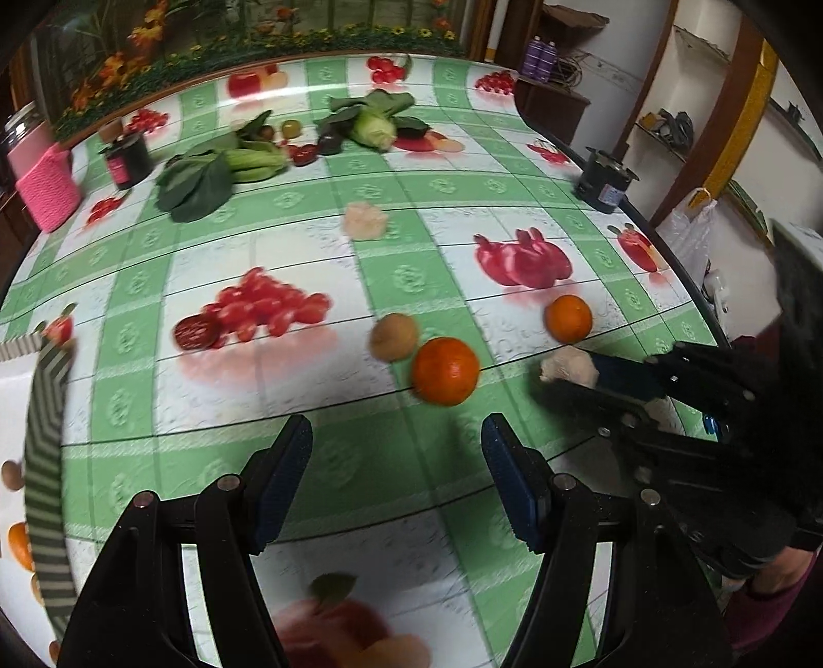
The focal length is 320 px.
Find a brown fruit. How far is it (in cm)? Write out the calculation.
Location: (392, 341)
Edge pixels: (370, 337), (418, 337)
Apparent size = 418 - 370 = 48 px
Real size ~ 2.4 cm
Depth = focal length * real size / apparent size = 320 * 2.4 / 48 = 16.0 cm
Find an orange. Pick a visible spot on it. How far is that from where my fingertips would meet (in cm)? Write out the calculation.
Where the fingertips would meet: at (395, 419), depth ~ 13.1 cm
Orange: at (444, 367), depth ~ 13.6 cm
Ahead = object depth - fingertip depth = 13.6 - 13.1 = 0.5 cm
Right of the fingertips ~ 2.1 cm
Down from the fingertips ~ -2.1 cm
Total distance = sqrt(ahead**2 + right**2 + down**2) = sqrt(0.5**2 + 2.1**2 + (-2.1)**2) = 3.0 cm
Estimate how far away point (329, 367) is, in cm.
16.0
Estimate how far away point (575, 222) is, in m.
0.266
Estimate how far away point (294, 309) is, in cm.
17.6
